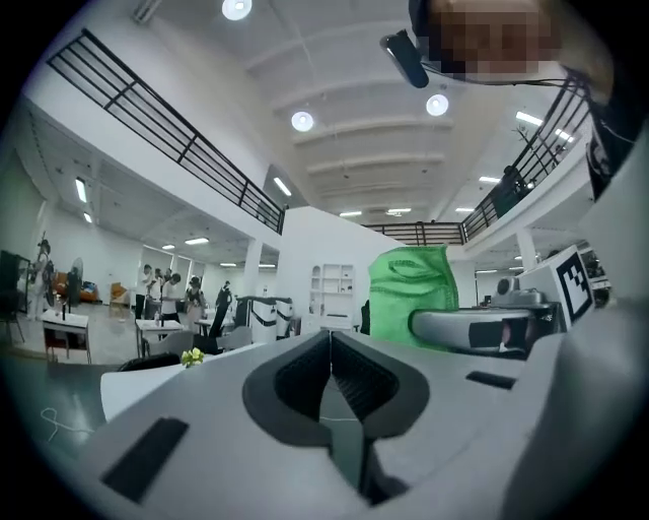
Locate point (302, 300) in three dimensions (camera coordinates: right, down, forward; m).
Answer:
(-0.538, 0.976, 3.464)

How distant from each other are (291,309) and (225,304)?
186.1 cm

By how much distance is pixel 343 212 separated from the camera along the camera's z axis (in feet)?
27.30

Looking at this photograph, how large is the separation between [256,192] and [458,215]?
9710mm

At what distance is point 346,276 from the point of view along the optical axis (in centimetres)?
333.9

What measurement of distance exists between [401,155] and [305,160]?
3670 millimetres

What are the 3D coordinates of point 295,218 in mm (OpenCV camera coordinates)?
(-859, -1126, 4221)

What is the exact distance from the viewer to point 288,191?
6303mm

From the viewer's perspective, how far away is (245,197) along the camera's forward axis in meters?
3.24

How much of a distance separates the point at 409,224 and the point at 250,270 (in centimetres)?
503.1

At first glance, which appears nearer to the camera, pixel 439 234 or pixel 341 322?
pixel 341 322

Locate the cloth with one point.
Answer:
[406, 288]

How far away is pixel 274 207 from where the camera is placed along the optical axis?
14.818 feet

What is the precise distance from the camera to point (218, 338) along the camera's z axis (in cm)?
130.8

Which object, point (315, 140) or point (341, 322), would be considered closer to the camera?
point (341, 322)

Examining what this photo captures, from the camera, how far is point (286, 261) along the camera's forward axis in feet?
12.78

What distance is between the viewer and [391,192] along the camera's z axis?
21.666ft

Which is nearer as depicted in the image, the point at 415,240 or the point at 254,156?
the point at 254,156
